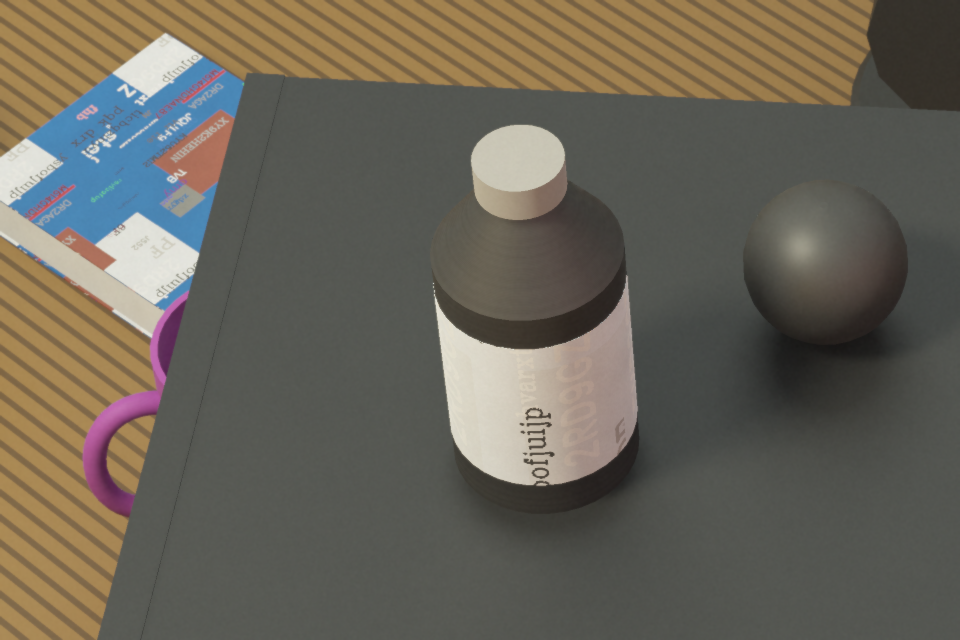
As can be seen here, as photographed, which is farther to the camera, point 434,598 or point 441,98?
point 441,98

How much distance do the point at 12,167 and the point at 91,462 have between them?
0.735ft

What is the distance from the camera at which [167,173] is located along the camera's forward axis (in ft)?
6.638

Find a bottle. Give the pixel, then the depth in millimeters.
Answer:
[535,330], 1451 millimeters

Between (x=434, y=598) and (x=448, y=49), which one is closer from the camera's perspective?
(x=434, y=598)

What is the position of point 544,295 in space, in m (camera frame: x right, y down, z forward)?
(0.021, -0.008, 1.446)

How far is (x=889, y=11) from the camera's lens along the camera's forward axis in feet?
6.239

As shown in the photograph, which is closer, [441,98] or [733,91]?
[441,98]

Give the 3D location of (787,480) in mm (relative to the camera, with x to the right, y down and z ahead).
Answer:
(104, 54, 1520)

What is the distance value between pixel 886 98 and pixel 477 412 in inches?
22.24

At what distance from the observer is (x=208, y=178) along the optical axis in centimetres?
201.9

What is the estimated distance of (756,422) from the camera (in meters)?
1.539

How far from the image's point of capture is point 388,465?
1.538 meters

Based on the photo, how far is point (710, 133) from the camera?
1635mm

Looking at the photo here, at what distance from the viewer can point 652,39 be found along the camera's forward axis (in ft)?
6.881

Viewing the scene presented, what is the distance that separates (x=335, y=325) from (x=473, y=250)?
0.146m

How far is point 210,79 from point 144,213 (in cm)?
8.7

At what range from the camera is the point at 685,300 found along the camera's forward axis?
1580mm
